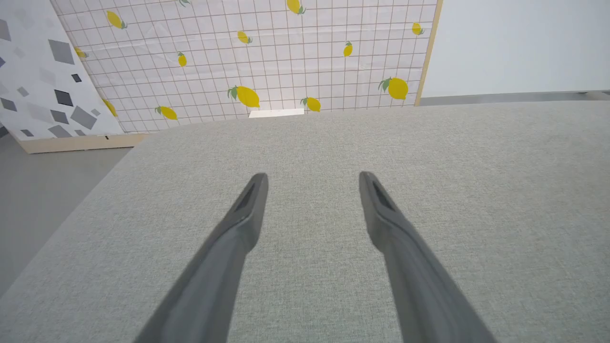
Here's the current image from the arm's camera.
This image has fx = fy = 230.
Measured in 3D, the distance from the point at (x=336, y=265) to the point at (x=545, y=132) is 38.7 cm.
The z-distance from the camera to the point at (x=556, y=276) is 17.6 cm.
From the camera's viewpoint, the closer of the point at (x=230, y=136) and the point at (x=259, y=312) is the point at (x=259, y=312).
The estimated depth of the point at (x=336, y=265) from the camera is 19.6 cm.
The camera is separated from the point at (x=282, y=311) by 17.3 cm.
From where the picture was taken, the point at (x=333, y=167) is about 29.1 cm away.
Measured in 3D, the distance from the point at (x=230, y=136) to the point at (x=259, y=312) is 27.3 cm.
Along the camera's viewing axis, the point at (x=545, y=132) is 33.4 cm out.
